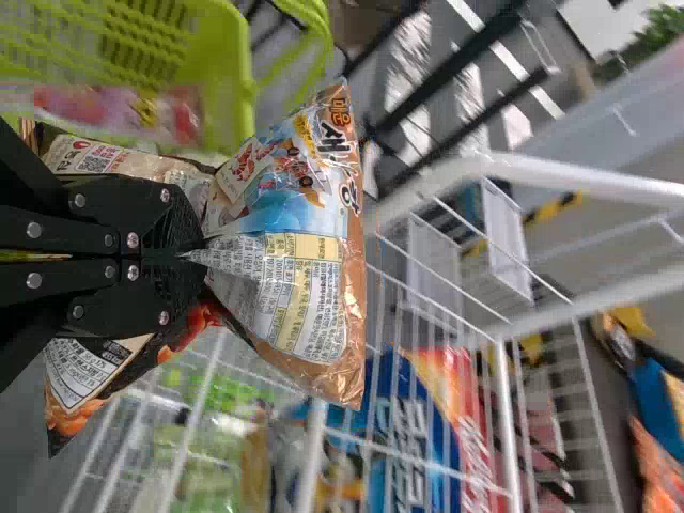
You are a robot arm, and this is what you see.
closer to camera: the point at (93, 205) or the point at (640, 295)?
point at (93, 205)
Seen from the camera, which is farther off, the point at (416, 157) or the point at (367, 227)?
point at (416, 157)
How far away from the viewer does the point at (635, 479) sit in mm?
982
How far does the camera sit from the point at (393, 162) in mm?
2368
So how far away from us is the point at (418, 188) in this picture in mm?
349
